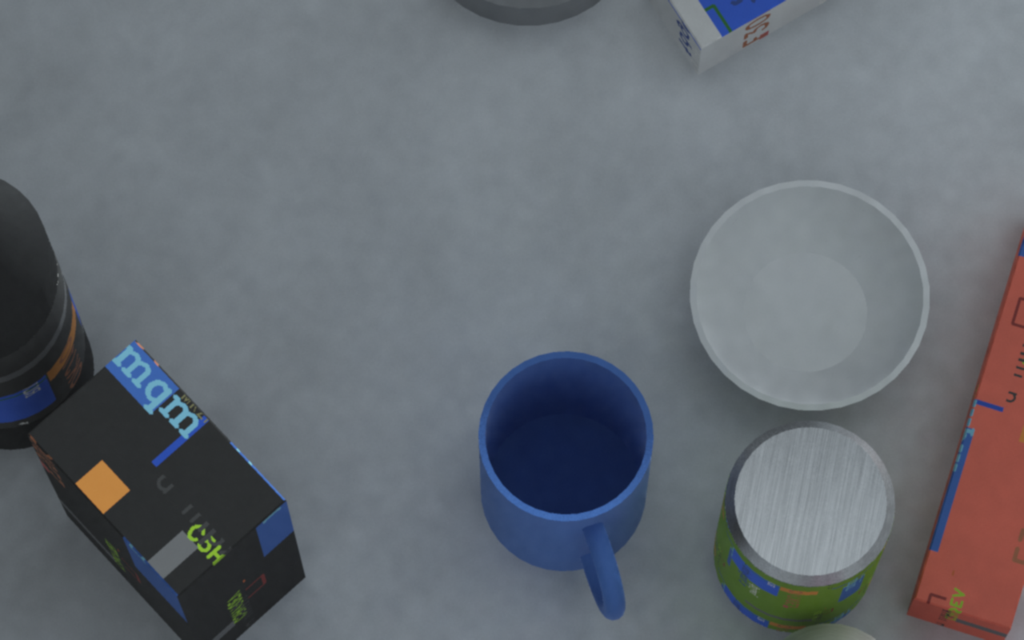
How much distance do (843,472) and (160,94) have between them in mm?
392

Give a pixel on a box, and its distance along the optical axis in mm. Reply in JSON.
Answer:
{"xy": [170, 500], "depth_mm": 1660}

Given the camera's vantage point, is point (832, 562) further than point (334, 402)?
No

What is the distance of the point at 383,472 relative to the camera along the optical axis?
5.981 feet

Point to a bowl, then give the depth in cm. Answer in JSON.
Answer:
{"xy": [810, 295], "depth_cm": 184.2}

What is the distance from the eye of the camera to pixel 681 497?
1820 mm

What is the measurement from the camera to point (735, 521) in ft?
5.59

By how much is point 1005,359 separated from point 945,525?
3.27 inches

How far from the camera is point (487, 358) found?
1838 mm

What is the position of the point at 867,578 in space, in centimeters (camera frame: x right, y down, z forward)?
(15.8, 11.5, 174.6)

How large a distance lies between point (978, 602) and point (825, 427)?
120 millimetres

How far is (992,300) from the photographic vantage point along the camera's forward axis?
1845 mm

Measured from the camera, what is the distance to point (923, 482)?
182.1 centimetres

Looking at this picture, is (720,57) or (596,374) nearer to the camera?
(596,374)

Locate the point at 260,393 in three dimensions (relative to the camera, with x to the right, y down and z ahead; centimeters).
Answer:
(-11.7, 3.4, 183.4)

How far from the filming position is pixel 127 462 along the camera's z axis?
65.54 inches

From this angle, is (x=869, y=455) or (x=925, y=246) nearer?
(x=869, y=455)

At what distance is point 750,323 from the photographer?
6.030 ft

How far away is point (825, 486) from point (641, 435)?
0.313 ft
